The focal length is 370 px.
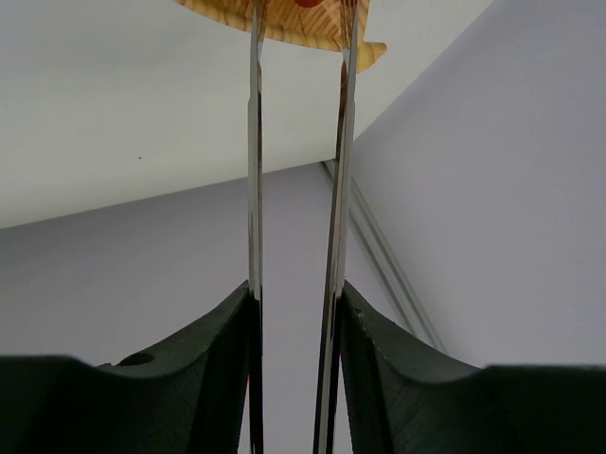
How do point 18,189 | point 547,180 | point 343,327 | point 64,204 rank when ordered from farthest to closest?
point 547,180
point 64,204
point 18,189
point 343,327

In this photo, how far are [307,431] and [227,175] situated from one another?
31.4cm

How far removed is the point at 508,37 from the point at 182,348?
0.436m

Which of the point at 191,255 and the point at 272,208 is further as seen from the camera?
the point at 272,208

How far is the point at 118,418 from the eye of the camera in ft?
0.130

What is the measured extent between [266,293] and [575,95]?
386mm

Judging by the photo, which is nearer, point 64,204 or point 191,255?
point 64,204

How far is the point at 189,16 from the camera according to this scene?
0.213 meters

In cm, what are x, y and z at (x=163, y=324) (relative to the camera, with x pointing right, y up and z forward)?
(-15.1, -10.2, 39.9)

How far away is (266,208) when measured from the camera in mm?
514

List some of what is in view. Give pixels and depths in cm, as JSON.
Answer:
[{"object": "orange leaf-shaped dish", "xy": [284, 24], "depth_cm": 20.3}]

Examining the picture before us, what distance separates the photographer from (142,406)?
0.148 ft

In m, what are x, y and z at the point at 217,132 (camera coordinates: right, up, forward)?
(-0.079, 0.091, 0.344)

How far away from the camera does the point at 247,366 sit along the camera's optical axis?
11.2cm

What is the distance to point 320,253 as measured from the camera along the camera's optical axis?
0.530 metres

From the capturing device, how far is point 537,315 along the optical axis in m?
0.424

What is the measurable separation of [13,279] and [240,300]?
0.354m

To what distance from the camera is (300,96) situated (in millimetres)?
352
